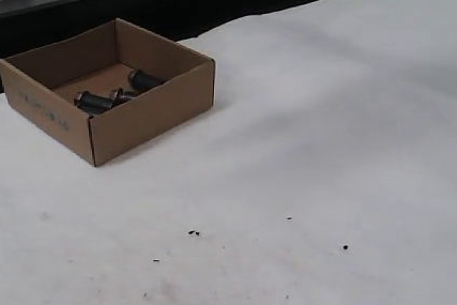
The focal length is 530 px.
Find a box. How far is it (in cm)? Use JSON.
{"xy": [93, 69], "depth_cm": 58.3}
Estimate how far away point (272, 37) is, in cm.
64.3
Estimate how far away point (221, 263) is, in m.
0.363
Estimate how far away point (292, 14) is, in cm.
69.6
